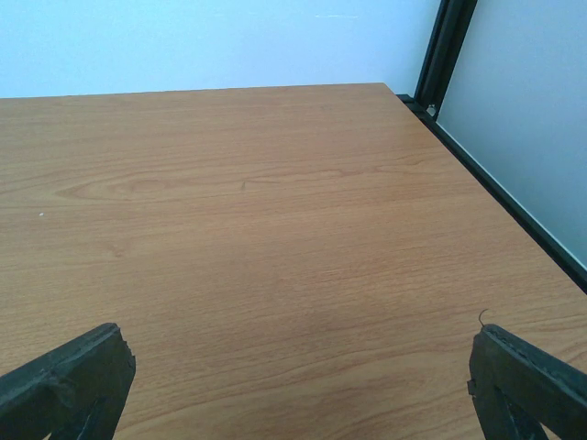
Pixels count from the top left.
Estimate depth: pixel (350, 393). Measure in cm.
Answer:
About 18 centimeters.
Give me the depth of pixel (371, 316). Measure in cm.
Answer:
About 21 centimeters.
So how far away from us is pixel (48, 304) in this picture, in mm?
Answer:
About 207 millimeters.
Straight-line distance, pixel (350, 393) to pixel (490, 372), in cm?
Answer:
About 11 centimeters.
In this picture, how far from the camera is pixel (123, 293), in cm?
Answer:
About 22 centimeters.
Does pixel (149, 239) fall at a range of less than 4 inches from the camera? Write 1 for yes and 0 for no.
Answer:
0
